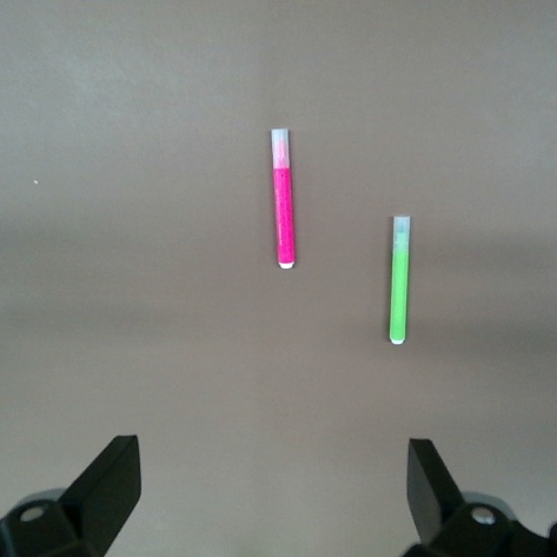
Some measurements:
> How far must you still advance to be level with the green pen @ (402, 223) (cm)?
29.0 cm.
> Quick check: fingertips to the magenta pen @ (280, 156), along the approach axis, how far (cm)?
28.7 cm.
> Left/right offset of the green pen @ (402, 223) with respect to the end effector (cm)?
10.4 cm to the right.
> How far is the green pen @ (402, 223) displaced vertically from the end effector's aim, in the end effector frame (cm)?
8.6 cm up.
